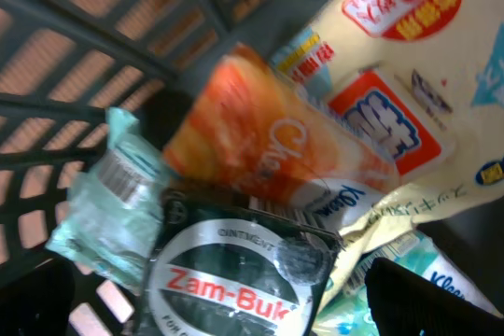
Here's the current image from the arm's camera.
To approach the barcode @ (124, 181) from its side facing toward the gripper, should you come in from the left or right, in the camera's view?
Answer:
Right
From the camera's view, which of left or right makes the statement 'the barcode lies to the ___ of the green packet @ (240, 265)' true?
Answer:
Left
